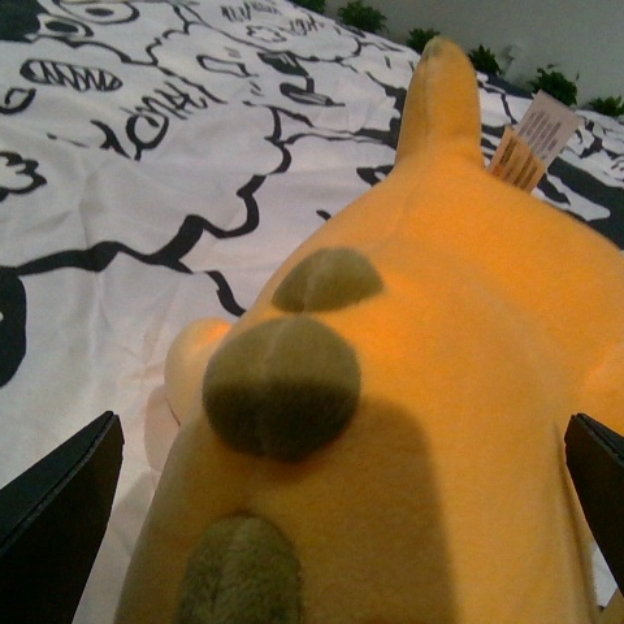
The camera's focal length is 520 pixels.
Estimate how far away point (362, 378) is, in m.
0.075
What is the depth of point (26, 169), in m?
0.304
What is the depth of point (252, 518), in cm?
6.8
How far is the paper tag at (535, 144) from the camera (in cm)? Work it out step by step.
True size ~ 2.0 cm
Edge pixels: (510, 126), (555, 158)
Apparent size = sqrt((555 - 510)**2 + (158 - 126)**2) = 55 px
Distance from the camera = focal length * true size / apparent size = 520 * 2.0 / 55 = 18.9 cm
